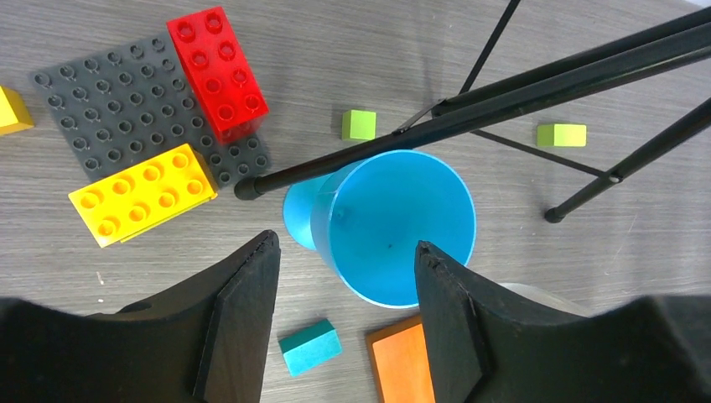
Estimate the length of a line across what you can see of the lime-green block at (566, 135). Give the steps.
Real size ≈ 5.5 cm
Endpoints: (537, 135), (585, 135)
Apparent size = 585 − 537 = 48 px
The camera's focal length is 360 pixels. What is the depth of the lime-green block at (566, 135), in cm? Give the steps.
Distance = focal length × real size / apparent size = 360 × 5.5 / 48 = 41.2 cm
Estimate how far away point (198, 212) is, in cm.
30.2
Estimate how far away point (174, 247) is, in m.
0.297
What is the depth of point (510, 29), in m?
0.403
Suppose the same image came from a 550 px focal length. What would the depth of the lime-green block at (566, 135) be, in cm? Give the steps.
Distance = focal length × real size / apparent size = 550 × 5.5 / 48 = 63.0 cm
